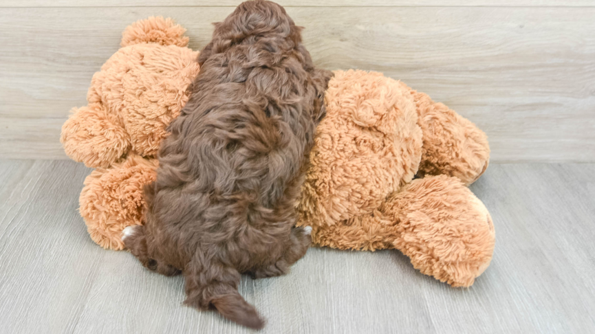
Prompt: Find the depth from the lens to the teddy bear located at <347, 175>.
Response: Looks like 583mm.

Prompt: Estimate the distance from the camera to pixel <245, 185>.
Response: I'd say 531mm.

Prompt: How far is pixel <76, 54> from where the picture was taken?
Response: I'd say 716mm.

